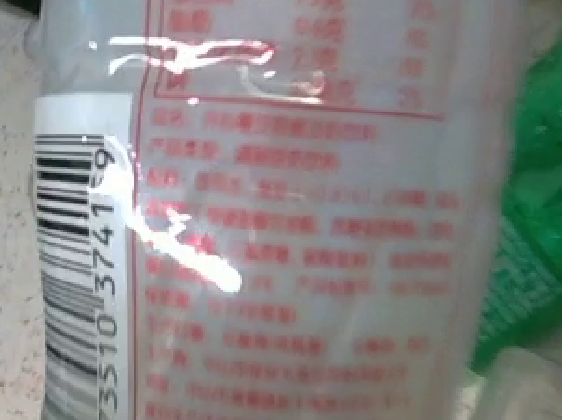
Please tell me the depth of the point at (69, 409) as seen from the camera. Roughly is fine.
Around 0.08 meters
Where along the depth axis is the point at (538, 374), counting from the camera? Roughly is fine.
Around 0.16 meters
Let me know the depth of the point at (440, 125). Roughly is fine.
Around 0.07 meters
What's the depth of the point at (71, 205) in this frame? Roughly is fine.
Around 0.08 meters
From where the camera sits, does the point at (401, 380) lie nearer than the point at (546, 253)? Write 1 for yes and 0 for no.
1
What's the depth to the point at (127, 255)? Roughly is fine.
Around 0.07 meters
